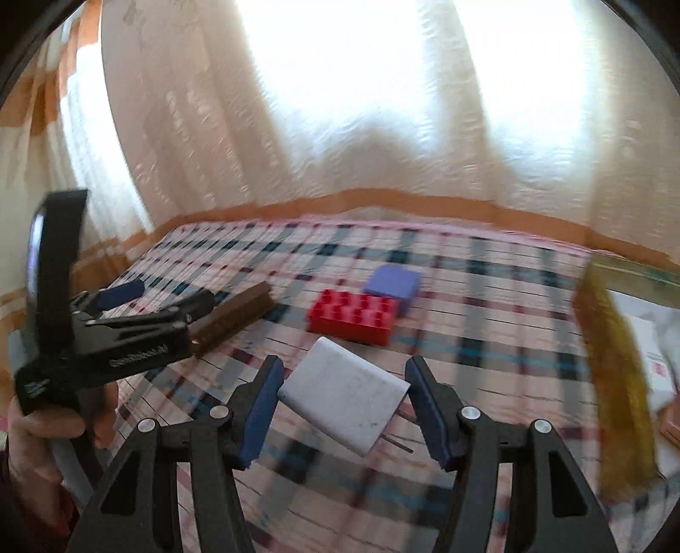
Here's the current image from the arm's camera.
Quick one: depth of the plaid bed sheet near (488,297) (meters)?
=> approx. 0.203 meters
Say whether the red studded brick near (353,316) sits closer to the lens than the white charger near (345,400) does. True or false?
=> false
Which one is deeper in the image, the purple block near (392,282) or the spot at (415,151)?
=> the spot at (415,151)
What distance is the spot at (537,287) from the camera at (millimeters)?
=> approx. 199 millimeters
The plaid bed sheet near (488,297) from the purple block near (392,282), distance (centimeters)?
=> approx. 8.7 centimeters
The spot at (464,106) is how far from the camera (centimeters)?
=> approx. 19.8 centimeters
